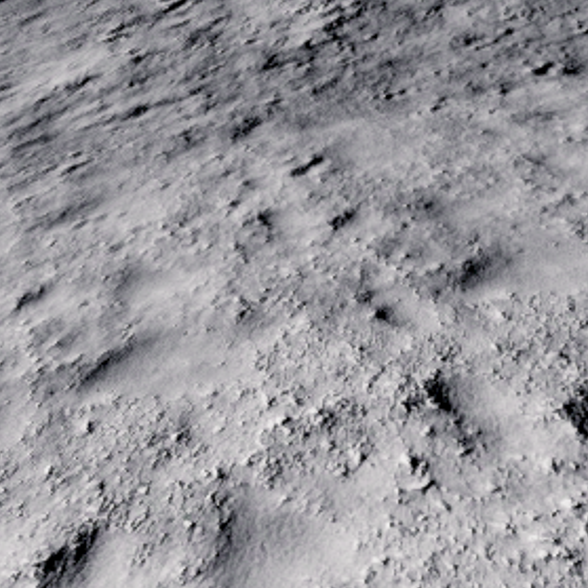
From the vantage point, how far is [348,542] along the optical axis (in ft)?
15.2

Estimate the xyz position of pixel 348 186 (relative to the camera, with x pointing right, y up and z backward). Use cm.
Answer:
(69, 155, -1015)

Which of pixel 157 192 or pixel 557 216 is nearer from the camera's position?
pixel 557 216

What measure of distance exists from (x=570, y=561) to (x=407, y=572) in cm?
96

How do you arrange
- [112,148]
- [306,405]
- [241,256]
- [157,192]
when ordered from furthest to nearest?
[112,148], [157,192], [241,256], [306,405]

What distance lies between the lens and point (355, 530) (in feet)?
15.5

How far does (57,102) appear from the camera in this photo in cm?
1505

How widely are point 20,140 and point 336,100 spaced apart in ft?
21.2

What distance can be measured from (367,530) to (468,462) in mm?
1006

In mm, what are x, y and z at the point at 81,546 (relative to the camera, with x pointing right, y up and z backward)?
(-1536, -1819, -4601)

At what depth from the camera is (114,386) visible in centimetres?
625

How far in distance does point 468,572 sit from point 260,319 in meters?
3.42

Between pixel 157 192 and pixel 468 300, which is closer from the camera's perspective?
pixel 468 300

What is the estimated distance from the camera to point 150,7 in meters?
21.4

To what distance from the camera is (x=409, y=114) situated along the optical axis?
12916 mm

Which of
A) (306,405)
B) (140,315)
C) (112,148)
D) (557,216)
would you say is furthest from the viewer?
(112,148)

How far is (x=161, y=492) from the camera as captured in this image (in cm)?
505

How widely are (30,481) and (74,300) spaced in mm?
2955

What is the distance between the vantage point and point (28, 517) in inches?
191

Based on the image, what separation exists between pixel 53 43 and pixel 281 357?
16641 millimetres

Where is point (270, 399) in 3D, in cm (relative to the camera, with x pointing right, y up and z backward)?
(-25, -93, -600)

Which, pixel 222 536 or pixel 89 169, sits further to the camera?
pixel 89 169

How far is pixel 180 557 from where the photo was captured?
4.52 m
